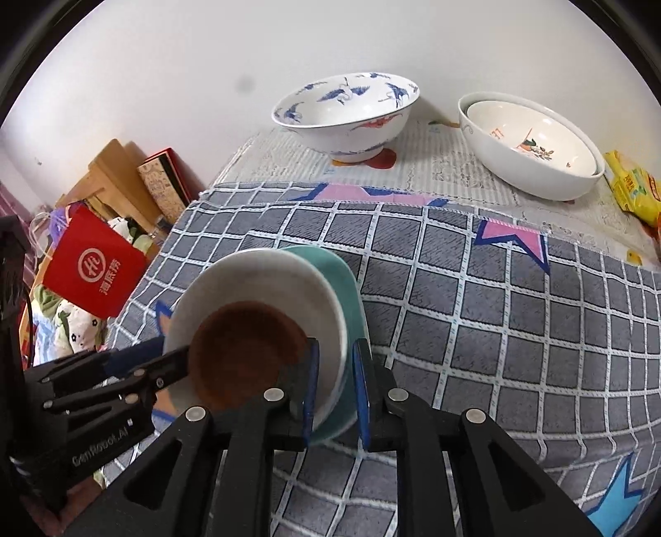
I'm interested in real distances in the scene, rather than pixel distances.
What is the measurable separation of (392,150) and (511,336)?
10.11 inches

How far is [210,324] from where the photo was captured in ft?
0.47

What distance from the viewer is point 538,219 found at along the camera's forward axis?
0.623 ft

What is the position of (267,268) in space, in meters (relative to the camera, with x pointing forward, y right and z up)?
(0.157, -0.043, 0.008)

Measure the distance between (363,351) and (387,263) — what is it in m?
0.12

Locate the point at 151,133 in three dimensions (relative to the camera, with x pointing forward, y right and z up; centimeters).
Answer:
(45.0, -48.1, 38.6)

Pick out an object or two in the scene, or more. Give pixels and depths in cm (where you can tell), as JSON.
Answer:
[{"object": "blue-patterned bowl", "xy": [347, 120]}, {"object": "plain white bowl", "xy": [533, 145], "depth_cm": 23.5}]

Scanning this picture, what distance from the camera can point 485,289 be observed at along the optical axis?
181 mm

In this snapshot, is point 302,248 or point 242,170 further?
point 242,170

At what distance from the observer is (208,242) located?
270 mm

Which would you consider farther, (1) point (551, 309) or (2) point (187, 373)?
(1) point (551, 309)

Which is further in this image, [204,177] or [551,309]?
[204,177]

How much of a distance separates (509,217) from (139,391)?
302mm

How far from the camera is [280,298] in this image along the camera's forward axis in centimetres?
15.9

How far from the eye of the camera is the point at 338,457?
14.2cm

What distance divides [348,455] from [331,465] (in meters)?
0.01

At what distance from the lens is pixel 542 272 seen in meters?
0.17

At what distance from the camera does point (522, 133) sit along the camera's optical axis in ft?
0.79
